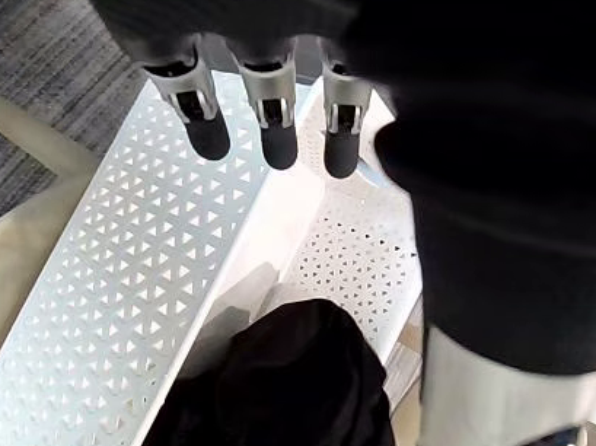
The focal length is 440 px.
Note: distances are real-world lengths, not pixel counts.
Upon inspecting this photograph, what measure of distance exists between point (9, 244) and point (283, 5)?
0.26m

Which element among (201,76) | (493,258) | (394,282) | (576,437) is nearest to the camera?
(493,258)

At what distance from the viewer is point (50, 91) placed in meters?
0.63

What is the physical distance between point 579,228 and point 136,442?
0.699ft

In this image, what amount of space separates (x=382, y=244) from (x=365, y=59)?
1.261 ft

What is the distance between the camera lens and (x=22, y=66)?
596mm

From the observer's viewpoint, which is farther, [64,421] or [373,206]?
[373,206]

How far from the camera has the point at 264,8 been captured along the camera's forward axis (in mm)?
64

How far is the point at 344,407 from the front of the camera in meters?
0.33

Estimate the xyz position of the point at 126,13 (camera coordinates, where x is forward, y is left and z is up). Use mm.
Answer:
(72, 27, 33)

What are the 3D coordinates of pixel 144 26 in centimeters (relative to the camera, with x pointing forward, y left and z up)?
(7.6, 2.5, 3.3)

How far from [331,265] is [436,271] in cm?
38.3

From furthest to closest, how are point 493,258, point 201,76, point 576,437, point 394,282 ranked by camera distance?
point 394,282 → point 201,76 → point 576,437 → point 493,258

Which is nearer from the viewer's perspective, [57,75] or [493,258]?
[493,258]

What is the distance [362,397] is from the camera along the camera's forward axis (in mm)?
341

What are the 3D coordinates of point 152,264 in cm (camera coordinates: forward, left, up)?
(22.6, 7.2, -2.1)

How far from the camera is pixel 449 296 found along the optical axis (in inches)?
2.80

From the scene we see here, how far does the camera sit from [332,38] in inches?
2.61

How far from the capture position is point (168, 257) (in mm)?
223

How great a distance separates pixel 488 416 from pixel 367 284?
1.156 feet

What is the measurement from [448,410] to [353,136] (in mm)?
90

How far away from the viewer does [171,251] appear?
222 mm

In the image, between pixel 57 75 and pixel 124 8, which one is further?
pixel 57 75
